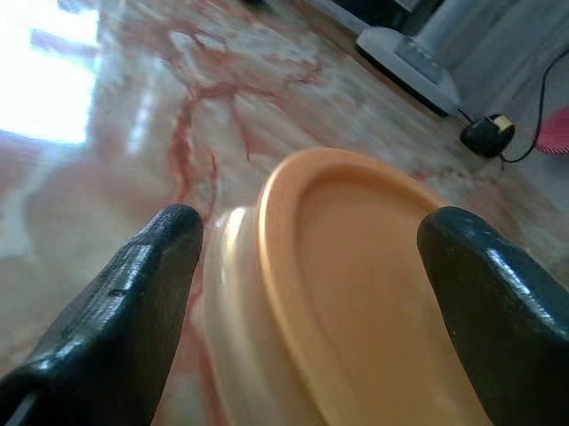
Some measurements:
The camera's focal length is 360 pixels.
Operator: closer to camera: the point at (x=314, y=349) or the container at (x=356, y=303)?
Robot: The point at (x=314, y=349)
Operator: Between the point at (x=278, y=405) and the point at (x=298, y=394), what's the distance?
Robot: 0.7cm
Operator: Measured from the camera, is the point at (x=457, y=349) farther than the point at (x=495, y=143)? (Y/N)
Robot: N
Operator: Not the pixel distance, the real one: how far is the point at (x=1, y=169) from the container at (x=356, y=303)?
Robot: 13.9cm
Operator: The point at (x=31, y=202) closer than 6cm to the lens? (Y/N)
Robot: N
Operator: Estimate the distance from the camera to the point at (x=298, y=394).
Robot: 7.1cm
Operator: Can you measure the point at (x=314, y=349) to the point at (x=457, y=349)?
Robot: 3.6cm
